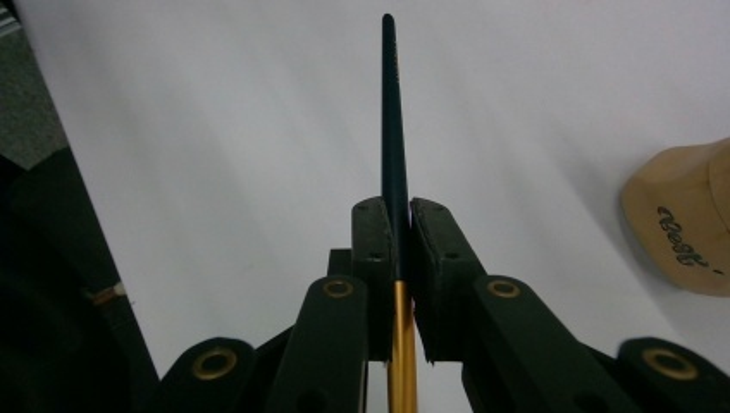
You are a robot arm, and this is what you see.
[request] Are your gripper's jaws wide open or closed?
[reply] closed
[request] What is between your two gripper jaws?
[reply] a thin, dark and gold stick, like a paintbrush
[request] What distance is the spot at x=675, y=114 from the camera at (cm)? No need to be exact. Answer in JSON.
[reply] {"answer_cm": 24}
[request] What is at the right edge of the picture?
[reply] a tan, rounded object with dark writing
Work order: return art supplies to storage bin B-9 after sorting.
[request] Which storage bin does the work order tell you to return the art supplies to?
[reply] B-9
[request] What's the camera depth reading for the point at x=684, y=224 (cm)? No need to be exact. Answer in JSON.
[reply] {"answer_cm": 18}
